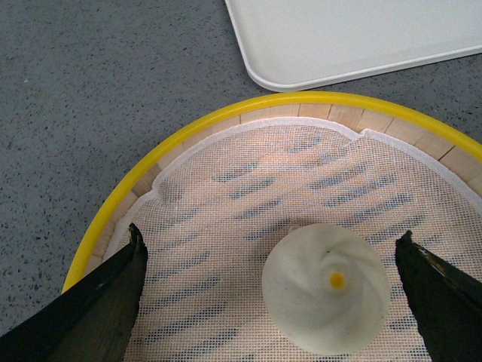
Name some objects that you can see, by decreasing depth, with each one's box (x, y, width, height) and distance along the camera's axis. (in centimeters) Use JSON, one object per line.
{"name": "white mesh steamer cloth", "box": [105, 117, 377, 244], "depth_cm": 17.2}
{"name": "round bamboo steamer", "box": [63, 91, 419, 200], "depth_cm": 15.3}
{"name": "white dough bun", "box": [262, 224, 128, 131], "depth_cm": 11.8}

